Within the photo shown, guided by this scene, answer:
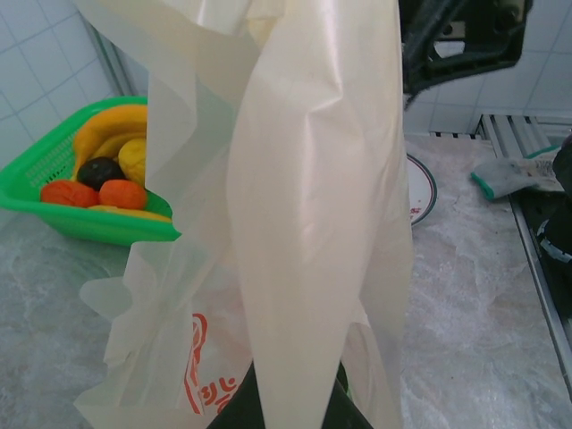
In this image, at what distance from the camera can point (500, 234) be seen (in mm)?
449

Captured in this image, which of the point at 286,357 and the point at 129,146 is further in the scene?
the point at 129,146

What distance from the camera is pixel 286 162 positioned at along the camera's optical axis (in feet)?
0.24

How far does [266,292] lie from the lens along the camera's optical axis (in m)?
0.07

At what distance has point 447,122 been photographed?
67.3cm

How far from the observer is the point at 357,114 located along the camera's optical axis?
7.8cm

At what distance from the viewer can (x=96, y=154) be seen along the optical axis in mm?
538

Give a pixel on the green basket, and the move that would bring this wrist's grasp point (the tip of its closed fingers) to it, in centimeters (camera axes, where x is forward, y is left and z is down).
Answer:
(80,219), offset (29.3, 22.9, -2.9)

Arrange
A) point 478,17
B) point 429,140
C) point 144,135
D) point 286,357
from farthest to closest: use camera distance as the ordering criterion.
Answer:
point 429,140 → point 144,135 → point 478,17 → point 286,357

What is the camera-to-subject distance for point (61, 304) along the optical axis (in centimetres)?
42.0

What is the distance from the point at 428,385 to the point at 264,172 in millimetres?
338

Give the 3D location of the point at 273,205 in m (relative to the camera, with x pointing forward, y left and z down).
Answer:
(0.072, 0.002, -0.002)

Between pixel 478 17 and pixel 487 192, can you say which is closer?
pixel 478 17

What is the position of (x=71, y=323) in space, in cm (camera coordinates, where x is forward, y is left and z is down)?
(40.0, 24.6, 12.3)

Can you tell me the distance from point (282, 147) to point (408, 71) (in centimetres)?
8.3

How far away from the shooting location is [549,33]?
21.30 inches

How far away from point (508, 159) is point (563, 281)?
19.8 cm
